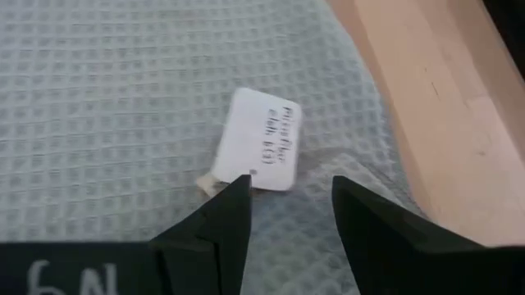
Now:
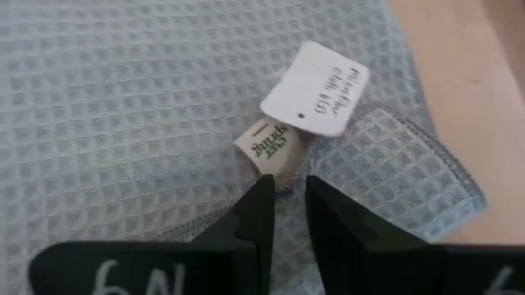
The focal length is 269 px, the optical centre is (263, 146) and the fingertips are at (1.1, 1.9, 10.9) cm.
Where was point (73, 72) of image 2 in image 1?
[58, 122]
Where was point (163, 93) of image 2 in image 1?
[142, 145]
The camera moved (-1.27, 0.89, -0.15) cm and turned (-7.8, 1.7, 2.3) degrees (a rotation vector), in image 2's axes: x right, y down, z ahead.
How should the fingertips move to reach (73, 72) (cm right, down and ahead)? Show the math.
Same point in image 1: (58, 122)
Lens distortion: small
With the camera's turn undone = (58, 122) rotated by (7.8, -1.7, -2.3) degrees = (39, 92)
Shift in x = 39 - 73 = -34 px
Pixels from centre = 39 - 263 = -224 px
Depth = (focal length × move right - pixels from centre × move ahead) / shift = (269 × (-1.27) - (-224) × (-0.15)) / (-34) = (-341.63 - 33.6) / (-34) = -375.23 / (-34) = 11.0 cm
Right of the camera ≈ -7.9 cm
Down from the camera ≈ -3.1 cm
From the fingertips = (right, down, depth) - fingertips = (-7.9, -3.1, 11.0) - (1.1, 1.9, 10.9) = (-9.0, -5.0, 0.1) cm
Would closing now pinch that exact spot? no
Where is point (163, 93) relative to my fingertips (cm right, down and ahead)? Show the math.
Same point in image 1: (142, 145)
Lens distortion: small
With the camera's turn undone = (142, 145) rotated by (7.8, -1.7, -2.3) degrees = (130, 113)
Shift in x = 130 - 163 = -33 px
Pixels from centre = 130 - 263 = -133 px
Depth = (focal length × move right - pixels from centre × move ahead) / shift = (269 × (-1.27) - (-133) × (-0.15)) / (-33) = (-341.63 - 19.95) / (-33) = -361.58 / (-33) = 11.0 cm
Right of the camera = (x - centre x) × depth / focal length = (163 - 263) × 11.0 / 269 = -4.1 cm
Down from the camera = (y - centre y) × depth / focal length = (93 - 146) × 11.0 / 269 = -2.2 cm
From the fingertips = (right, down, depth) - fingertips = (-4.1, -2.2, 11.0) - (1.1, 1.9, 10.9) = (-5.2, -4.1, 0.1) cm
Would closing now pinch that exact spot? no
